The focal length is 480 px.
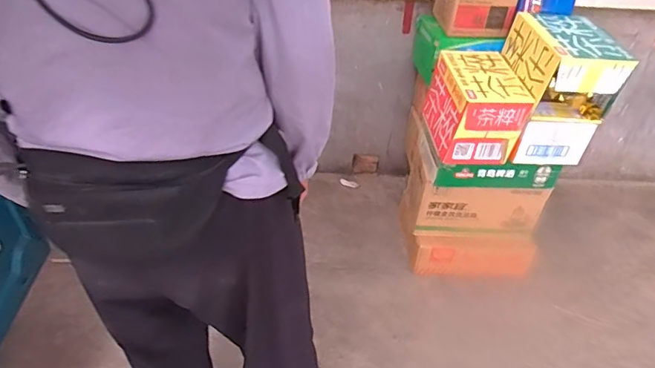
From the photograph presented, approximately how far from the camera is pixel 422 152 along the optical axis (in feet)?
5.260

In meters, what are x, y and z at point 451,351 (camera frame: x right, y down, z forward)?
(0.388, 0.523, 1.487)

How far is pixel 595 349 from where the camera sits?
1497 millimetres

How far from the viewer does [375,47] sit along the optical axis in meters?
1.759

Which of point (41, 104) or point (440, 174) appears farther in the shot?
point (440, 174)

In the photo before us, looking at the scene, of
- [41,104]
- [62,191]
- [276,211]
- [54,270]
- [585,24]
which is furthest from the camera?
[54,270]

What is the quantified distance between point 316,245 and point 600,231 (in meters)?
1.145

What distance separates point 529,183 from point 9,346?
1634 millimetres

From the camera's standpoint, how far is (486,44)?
1.504 metres

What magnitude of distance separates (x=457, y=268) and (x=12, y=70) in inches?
57.09

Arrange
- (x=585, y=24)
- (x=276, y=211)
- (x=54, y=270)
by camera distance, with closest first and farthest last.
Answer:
(x=276, y=211) < (x=585, y=24) < (x=54, y=270)

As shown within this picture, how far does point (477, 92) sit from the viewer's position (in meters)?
1.312

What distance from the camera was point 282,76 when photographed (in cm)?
61.3

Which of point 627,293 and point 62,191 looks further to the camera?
point 627,293

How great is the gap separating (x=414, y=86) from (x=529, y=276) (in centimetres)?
82.4

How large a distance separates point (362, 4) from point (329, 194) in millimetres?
809

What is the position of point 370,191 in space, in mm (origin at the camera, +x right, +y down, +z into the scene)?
(183, 33, 2008)

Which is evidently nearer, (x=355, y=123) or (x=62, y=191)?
(x=62, y=191)

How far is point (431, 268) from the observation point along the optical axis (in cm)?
164.3

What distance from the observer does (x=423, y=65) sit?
5.406 feet

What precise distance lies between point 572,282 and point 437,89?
0.866m

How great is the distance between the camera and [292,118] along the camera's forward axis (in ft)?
2.172

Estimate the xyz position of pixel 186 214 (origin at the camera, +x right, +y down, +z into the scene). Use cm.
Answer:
(-17.6, 3.8, 59.3)
